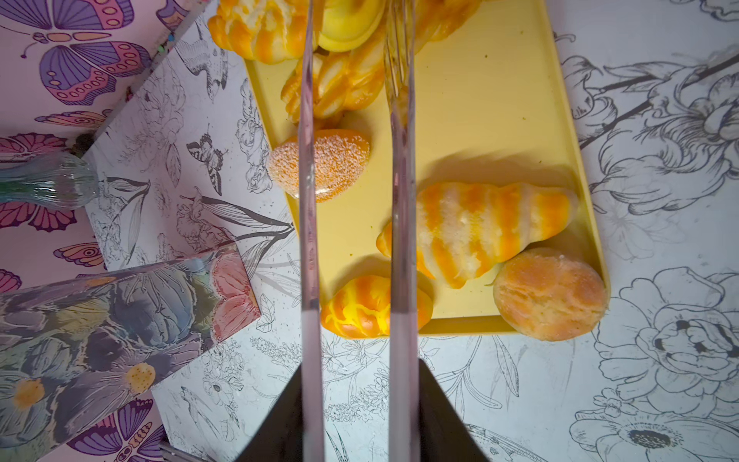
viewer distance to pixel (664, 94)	6 in.
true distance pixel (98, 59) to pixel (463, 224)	23 in.
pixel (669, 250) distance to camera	7 in.
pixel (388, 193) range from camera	10 in.
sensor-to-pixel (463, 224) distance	7 in.
